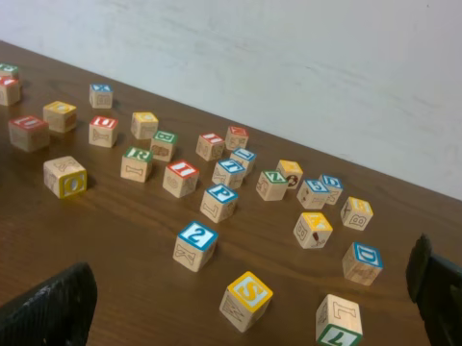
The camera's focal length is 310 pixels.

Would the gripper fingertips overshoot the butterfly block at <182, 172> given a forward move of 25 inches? Yes.
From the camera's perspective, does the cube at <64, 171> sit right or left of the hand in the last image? left
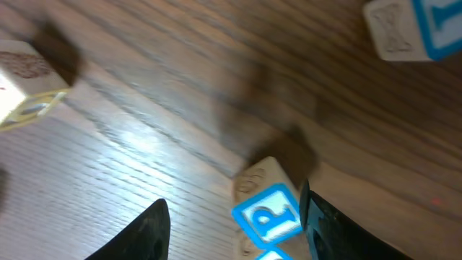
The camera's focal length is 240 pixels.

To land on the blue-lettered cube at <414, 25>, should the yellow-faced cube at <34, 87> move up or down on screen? up
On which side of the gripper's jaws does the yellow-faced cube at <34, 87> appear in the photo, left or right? left
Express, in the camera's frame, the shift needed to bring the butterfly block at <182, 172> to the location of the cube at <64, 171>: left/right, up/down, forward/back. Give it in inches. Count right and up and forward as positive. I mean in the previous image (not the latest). [-4.4, 0.0, -2.1]
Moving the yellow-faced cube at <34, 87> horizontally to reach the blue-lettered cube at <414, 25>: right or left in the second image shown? right
